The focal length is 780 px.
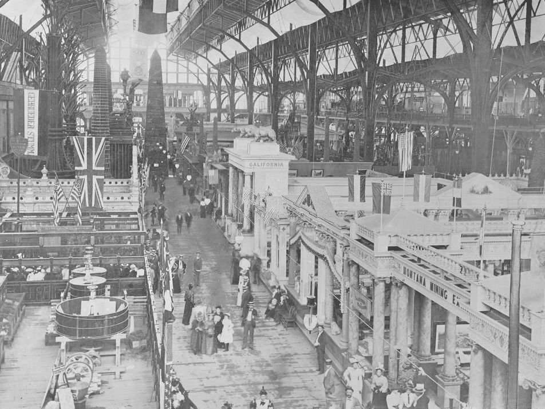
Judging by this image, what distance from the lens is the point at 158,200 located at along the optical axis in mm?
47574

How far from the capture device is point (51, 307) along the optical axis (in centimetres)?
2353

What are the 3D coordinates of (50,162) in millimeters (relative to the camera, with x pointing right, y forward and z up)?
(-13187, 46243, 2467)

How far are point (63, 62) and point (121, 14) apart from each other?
29061mm

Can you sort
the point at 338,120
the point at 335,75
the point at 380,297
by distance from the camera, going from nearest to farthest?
the point at 380,297 → the point at 335,75 → the point at 338,120

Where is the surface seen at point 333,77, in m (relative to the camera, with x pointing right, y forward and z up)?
(5.15, 65.83, 10.77)

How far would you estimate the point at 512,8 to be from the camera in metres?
36.6

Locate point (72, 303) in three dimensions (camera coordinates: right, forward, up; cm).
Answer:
(-529, 2064, -264)

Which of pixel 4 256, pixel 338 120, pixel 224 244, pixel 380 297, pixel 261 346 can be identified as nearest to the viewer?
pixel 380 297

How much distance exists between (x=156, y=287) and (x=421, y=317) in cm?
1250

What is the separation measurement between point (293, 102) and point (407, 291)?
2438 inches

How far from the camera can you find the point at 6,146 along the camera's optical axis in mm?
54726

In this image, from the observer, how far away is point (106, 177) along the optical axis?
151 ft

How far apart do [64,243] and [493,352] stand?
21880 millimetres

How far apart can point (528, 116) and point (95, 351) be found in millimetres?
29713

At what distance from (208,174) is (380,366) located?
1250 inches

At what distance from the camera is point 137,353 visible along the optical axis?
2016 centimetres

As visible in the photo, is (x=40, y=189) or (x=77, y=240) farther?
(x=40, y=189)

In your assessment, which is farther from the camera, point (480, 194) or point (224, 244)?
point (224, 244)

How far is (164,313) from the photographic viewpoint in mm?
13854

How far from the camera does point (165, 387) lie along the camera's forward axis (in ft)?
46.2

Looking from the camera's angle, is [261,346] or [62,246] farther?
[62,246]

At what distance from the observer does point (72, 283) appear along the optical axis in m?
22.5
